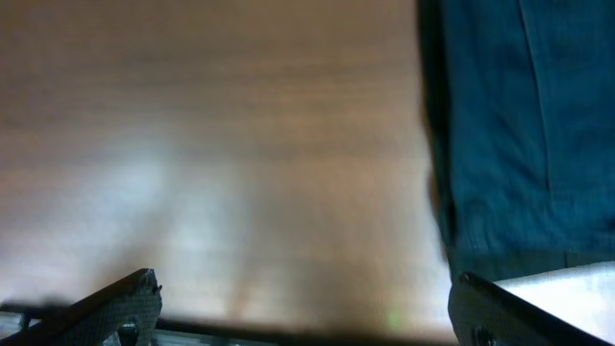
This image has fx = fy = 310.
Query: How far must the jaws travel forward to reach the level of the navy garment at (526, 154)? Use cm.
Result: about 13.5 cm
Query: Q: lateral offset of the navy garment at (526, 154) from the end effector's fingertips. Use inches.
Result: 6.2 in right
